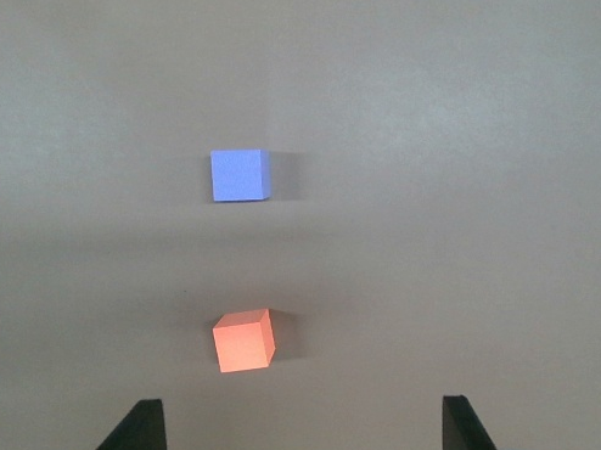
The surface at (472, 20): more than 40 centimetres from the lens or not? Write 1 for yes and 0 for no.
1
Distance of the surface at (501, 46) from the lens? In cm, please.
approximately 57.1 centimetres
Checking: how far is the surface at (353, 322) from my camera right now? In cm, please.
approximately 64.2 centimetres
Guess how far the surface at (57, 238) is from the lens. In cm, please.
approximately 67.0 centimetres
